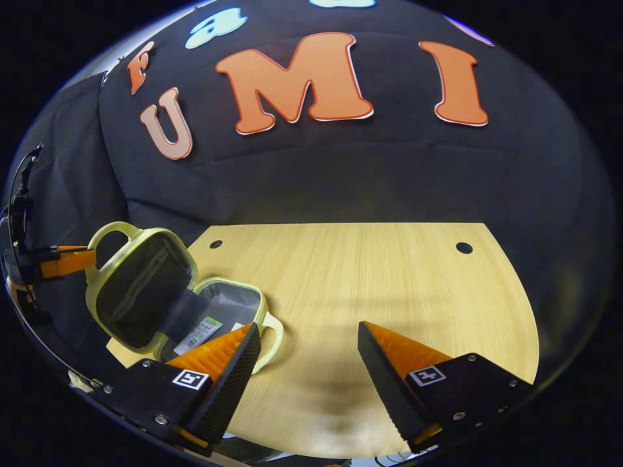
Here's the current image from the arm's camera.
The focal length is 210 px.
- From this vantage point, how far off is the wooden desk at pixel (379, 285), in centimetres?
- Its depth is about 46.5 cm.
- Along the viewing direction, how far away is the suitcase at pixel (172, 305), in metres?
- About 0.383 m from the camera.
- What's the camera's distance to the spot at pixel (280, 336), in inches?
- I'd say 13.0 in.
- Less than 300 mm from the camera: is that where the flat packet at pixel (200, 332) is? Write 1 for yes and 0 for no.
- 0
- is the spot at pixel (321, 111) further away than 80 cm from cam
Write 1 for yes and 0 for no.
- 0
